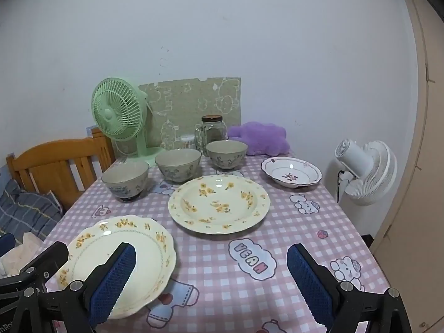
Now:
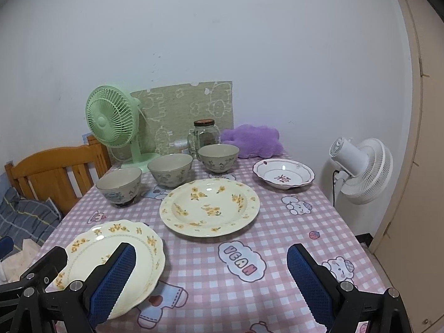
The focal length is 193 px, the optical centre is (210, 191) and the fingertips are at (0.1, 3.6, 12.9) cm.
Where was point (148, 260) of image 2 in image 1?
[157, 258]
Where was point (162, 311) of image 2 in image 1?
[173, 310]
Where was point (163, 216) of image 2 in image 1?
[172, 212]
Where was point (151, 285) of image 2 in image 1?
[163, 283]
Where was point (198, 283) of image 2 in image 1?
[209, 281]
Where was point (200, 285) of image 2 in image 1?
[210, 283]
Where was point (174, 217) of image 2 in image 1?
[183, 213]
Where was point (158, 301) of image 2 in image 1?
[168, 299]
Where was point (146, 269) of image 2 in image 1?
[154, 267]
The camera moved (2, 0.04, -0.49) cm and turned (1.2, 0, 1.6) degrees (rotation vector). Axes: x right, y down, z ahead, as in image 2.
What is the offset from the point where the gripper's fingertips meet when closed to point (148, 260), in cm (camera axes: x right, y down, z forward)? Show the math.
In image 1: (157, 258)
Lens distortion: too large to triangulate
Depth by eye ≈ 29.0 cm
Right of the camera ≈ -10.2 cm
Down from the camera ≈ 11.4 cm
Offset = (right, down, depth) - fingertips = (-10.2, 11.4, 29.0) - (0.1, 3.6, 12.9) = (-10.3, 7.8, 16.1) cm
Between the fingers? no
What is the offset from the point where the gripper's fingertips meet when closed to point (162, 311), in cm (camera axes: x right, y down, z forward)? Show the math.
In image 1: (173, 310)
Lens distortion: too large to triangulate
Depth by eye ≈ 22.4 cm
Right of the camera ≈ -6.7 cm
Down from the camera ≈ 16.8 cm
Offset = (right, down, depth) - fingertips = (-6.7, 16.8, 22.4) - (0.1, 3.6, 12.9) = (-6.8, 13.2, 9.5) cm
Between the fingers? no
